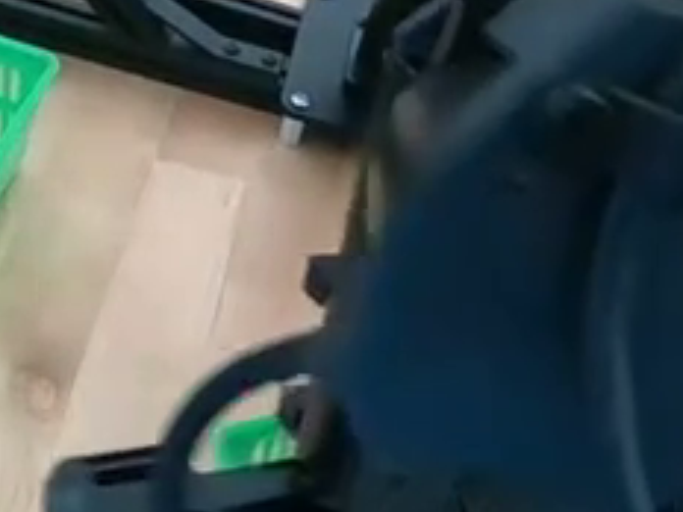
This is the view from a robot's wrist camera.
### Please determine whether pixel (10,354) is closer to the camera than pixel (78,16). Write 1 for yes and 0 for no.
1

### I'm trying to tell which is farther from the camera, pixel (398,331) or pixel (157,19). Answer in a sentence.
For pixel (398,331) versus pixel (157,19), the deeper object is pixel (157,19).

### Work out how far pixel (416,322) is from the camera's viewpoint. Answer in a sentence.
From the lens, pixel (416,322) is about 15.0 cm away.

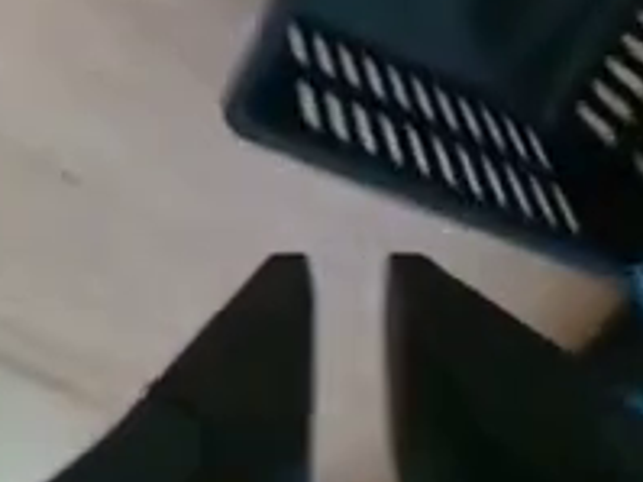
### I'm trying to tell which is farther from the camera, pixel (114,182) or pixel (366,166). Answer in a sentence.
For pixel (114,182) versus pixel (366,166), the deeper object is pixel (114,182).

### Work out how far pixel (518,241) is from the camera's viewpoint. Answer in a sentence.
From the lens, pixel (518,241) is about 24.1 cm away.

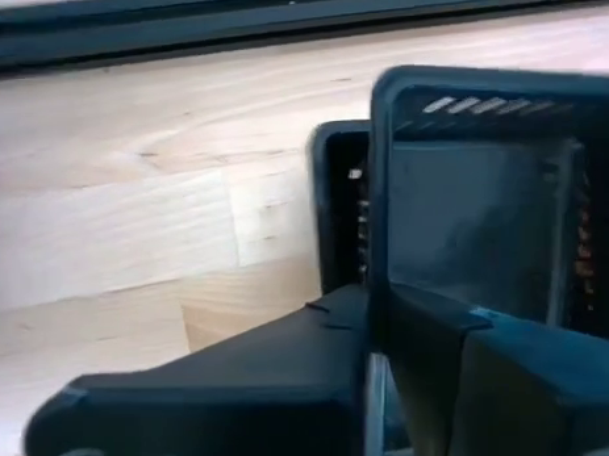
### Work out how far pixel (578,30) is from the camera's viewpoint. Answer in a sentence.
From the lens, pixel (578,30) is about 19.3 cm away.

